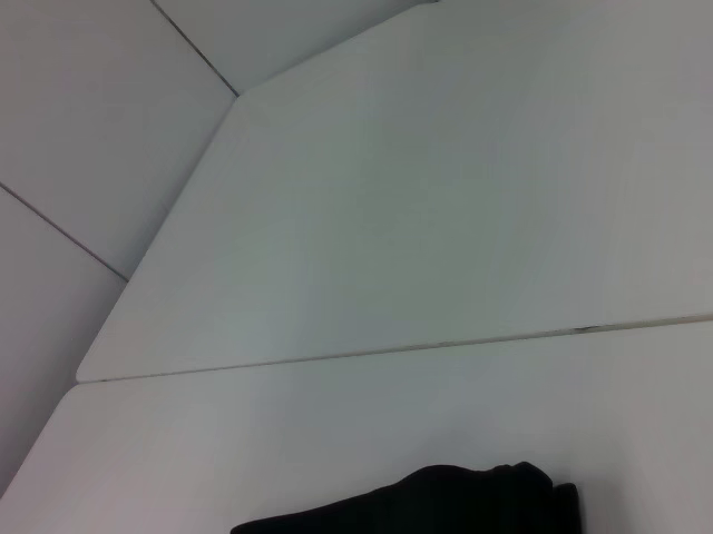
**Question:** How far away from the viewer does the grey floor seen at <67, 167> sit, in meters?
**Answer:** The grey floor seen at <67, 167> sits about 0.998 m away.

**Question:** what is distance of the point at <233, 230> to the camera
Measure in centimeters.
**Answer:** That's 90.4 cm.

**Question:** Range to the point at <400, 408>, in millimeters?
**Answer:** Approximately 506 mm.

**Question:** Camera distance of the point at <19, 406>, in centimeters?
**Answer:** 91.6 cm or so.

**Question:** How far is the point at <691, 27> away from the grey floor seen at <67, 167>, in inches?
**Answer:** About 32.6 in, straight-line.

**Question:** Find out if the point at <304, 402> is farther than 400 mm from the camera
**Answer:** Yes

